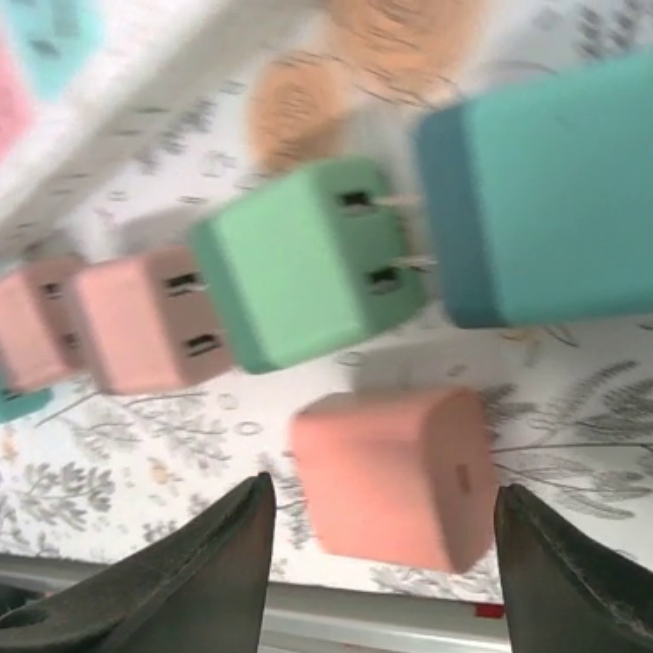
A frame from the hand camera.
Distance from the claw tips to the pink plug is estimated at 0.8cm.
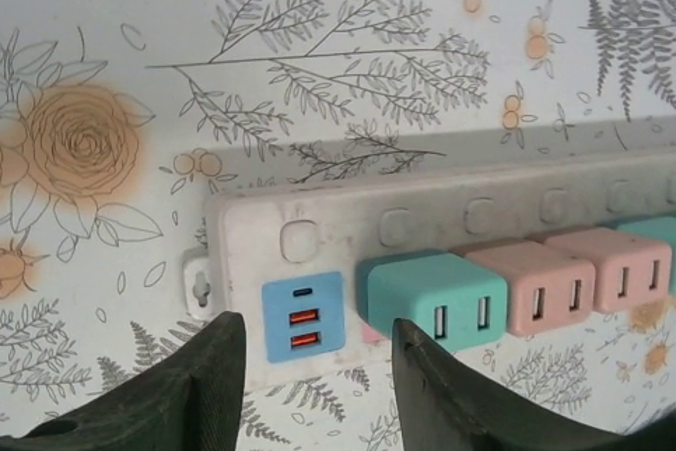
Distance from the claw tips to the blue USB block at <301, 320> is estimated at 7.3cm.
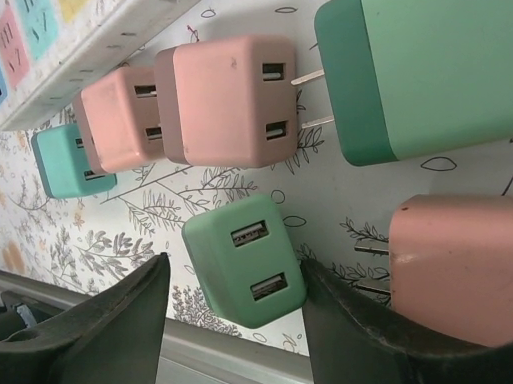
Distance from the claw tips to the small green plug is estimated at 2.5cm.
